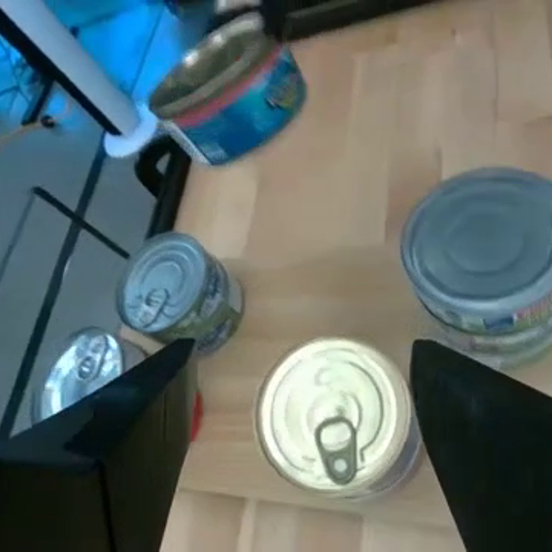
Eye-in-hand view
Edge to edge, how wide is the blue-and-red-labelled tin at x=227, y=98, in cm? Around 7.5 cm, I'd say.
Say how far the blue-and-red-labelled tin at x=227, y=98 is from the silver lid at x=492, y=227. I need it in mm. It comes to 152 mm.
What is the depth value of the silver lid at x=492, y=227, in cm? 25.9 cm or so.
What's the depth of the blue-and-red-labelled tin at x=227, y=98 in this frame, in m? I'd estimate 0.248 m.
